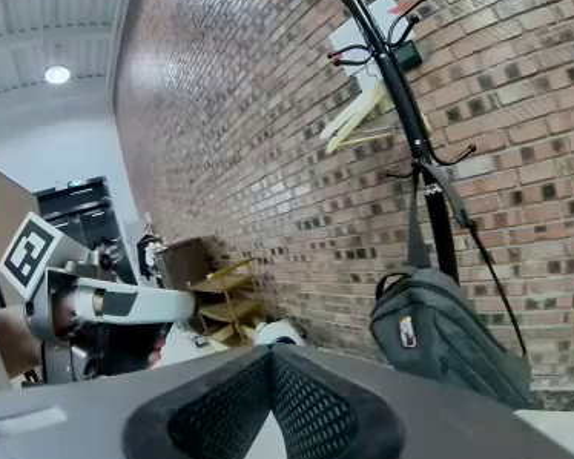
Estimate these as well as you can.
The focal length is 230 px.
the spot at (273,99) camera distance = 1.12 m.
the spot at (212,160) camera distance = 1.74 m.
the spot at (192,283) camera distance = 1.99 m.
